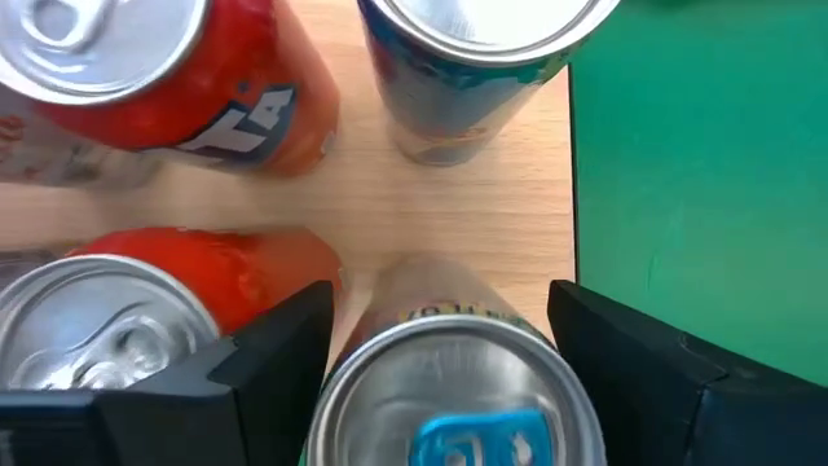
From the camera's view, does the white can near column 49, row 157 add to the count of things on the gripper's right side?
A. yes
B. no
B. no
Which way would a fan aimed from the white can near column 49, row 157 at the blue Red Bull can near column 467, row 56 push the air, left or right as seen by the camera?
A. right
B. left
A. right
